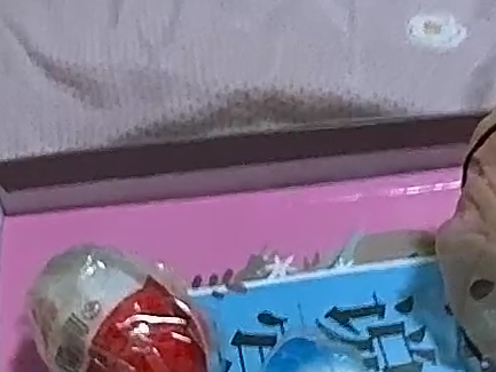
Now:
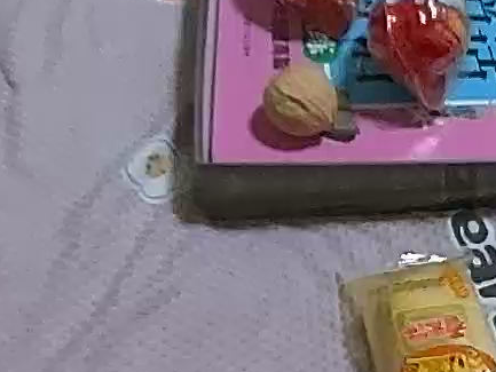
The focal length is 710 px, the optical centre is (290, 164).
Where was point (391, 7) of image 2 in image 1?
out of view
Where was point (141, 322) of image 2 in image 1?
out of view
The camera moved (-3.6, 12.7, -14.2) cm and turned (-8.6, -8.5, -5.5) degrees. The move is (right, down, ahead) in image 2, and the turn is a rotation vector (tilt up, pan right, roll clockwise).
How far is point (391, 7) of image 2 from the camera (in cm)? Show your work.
In image 1: out of view, so can't triangulate
Depth ≈ 32.5 cm
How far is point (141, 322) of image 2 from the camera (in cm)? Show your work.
In image 1: out of view, so can't triangulate
Depth ≈ 27.1 cm
